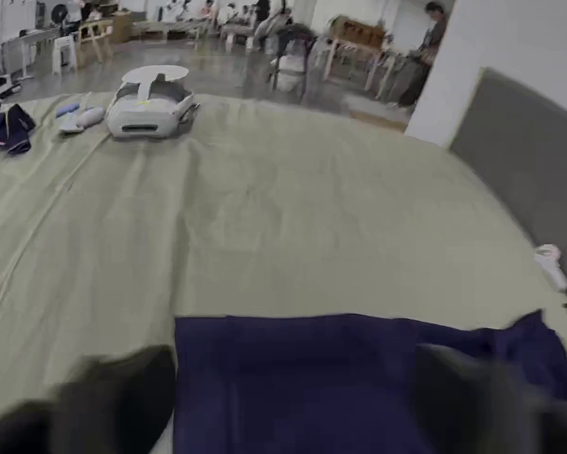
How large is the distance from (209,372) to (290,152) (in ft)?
1.473

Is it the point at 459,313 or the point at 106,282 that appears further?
the point at 459,313

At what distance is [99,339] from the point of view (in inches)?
8.24

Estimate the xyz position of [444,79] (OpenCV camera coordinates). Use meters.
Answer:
(0.769, -0.720, 1.014)

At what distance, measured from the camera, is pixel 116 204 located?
344mm

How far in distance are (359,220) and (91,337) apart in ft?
1.309

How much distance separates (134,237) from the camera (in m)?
0.310

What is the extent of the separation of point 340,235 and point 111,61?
457.2 centimetres

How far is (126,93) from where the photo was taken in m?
0.463

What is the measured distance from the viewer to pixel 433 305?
1.047ft

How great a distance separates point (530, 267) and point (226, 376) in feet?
2.177

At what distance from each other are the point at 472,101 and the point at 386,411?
105.1 centimetres

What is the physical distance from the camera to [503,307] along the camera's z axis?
335 mm

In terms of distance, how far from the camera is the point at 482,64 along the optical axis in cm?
75.8

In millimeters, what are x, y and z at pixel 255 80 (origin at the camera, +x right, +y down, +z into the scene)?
(-344, -1754, 2907)

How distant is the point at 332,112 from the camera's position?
2.442 metres

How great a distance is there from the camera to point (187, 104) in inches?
21.88

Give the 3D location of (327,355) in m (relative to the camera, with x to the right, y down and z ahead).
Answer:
(0.042, 0.125, 0.239)

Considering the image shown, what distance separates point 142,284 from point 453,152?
1.074 meters

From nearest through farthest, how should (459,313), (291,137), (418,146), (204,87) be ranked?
(459,313) < (291,137) < (418,146) < (204,87)

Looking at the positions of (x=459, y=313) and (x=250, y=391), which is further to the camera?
(x=459, y=313)

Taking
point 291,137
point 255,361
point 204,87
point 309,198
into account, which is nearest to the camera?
point 255,361

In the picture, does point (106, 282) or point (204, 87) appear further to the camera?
point (204, 87)
